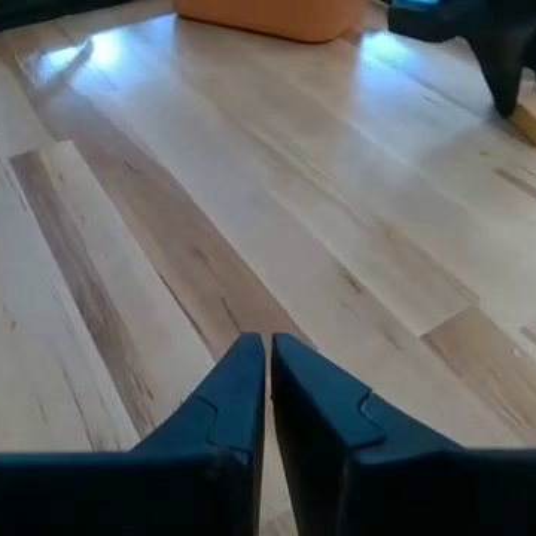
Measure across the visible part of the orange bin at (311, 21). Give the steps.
Real size ~ 14.3 cm
Edges: (206, 21), (358, 21)
Size in the image = 358 - 206 = 152 px
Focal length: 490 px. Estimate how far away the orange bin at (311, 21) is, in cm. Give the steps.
Distance = focal length * real size / size in the image = 490 * 14.3 / 152 = 46.1 cm
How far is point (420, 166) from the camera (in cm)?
31.4
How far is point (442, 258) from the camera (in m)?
0.26
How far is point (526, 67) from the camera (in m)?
0.35
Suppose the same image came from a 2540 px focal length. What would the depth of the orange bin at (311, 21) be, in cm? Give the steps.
Distance = focal length * real size / size in the image = 2540 * 14.3 / 152 = 239.0 cm
